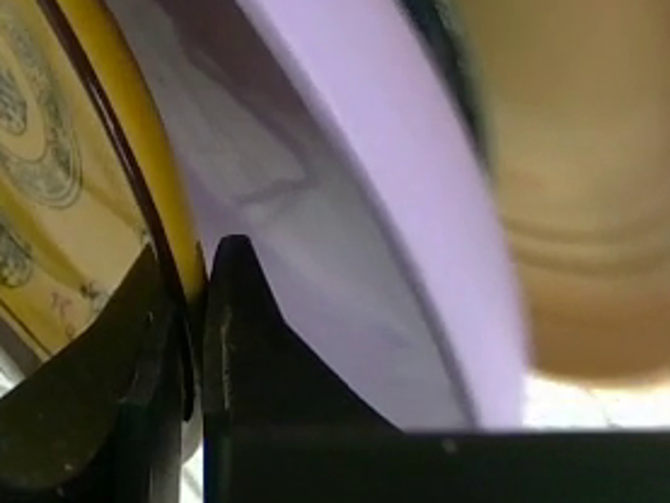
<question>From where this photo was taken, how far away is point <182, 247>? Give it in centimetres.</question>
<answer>12.2 cm</answer>
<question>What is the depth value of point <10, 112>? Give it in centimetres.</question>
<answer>17.5 cm</answer>
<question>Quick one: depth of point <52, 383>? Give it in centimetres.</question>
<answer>8.9 cm</answer>
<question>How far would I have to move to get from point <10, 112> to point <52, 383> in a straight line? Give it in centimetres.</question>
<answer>10.1 cm</answer>
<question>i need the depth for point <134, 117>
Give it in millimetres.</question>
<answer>117 mm</answer>
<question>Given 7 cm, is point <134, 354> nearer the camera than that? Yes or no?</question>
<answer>No</answer>
